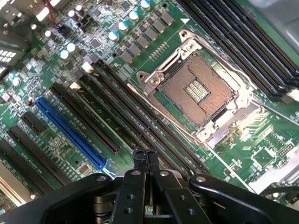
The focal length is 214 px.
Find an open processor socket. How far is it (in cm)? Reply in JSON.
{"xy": [200, 91], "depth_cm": 20.2}
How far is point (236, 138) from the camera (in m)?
0.204
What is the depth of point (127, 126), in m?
0.208
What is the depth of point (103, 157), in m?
0.213
